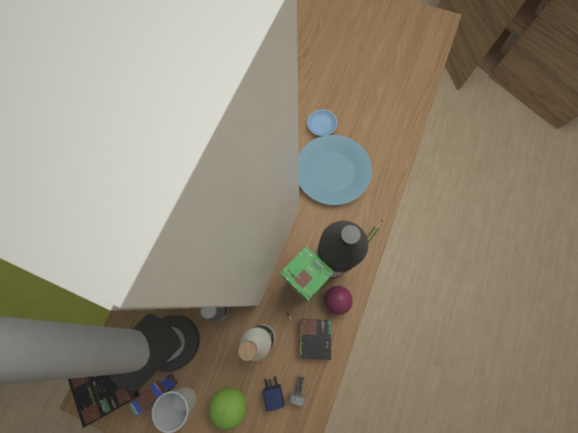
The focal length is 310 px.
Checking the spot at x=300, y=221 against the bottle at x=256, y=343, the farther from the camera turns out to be the spot at x=300, y=221.
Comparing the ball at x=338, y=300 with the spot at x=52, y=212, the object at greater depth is the ball at x=338, y=300.
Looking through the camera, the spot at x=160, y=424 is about 63.1 cm away.
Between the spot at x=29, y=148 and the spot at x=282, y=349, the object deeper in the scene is the spot at x=282, y=349.
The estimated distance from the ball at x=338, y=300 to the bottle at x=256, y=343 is 22.4 cm.
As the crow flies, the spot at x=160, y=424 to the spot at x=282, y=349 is 28.9 cm.
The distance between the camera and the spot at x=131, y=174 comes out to 19.9 cm.
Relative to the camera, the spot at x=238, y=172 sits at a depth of 27.7 cm.
